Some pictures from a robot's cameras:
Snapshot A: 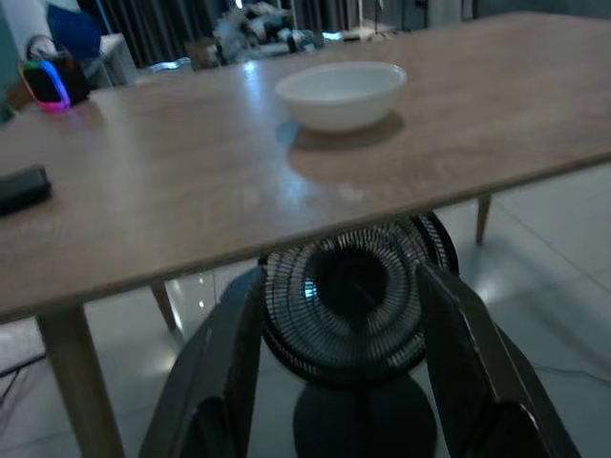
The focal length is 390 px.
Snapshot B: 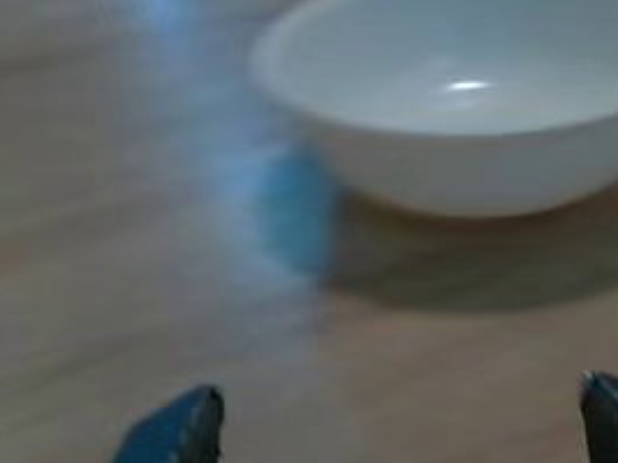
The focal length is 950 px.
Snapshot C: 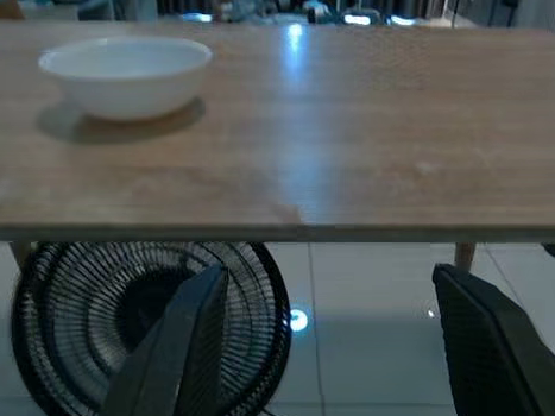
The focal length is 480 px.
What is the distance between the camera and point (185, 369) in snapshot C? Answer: Relative to the camera, point (185, 369) in snapshot C sits at a depth of 75 millimetres.
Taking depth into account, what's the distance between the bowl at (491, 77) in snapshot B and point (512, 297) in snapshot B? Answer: The distance from the bowl at (491, 77) in snapshot B to point (512, 297) in snapshot B is 123 millimetres.
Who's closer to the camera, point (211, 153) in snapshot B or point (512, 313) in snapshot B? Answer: Comparing how far point (211, 153) in snapshot B and point (512, 313) in snapshot B are from the camera, the nearer is point (512, 313) in snapshot B.
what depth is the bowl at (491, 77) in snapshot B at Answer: The distance between the lens and the bowl at (491, 77) in snapshot B is 358 millimetres.
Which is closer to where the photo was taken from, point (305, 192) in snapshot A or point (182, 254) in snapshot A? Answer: Of point (305, 192) in snapshot A and point (182, 254) in snapshot A, the camera is closer to point (182, 254) in snapshot A.
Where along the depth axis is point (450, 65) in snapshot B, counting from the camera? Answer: Point (450, 65) in snapshot B has a depth from the camera of 363 millimetres.
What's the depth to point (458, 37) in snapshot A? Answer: The estimated depth of point (458, 37) in snapshot A from the camera is 787 millimetres.
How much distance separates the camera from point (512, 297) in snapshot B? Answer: Relative to the camera, point (512, 297) in snapshot B sits at a depth of 260 millimetres.
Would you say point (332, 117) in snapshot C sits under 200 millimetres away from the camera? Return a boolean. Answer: false
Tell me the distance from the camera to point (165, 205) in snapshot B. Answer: The camera depth at point (165, 205) in snapshot B is 333 millimetres.
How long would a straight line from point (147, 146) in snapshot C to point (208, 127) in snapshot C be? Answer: The distance of point (147, 146) in snapshot C from point (208, 127) in snapshot C is about 56 millimetres.
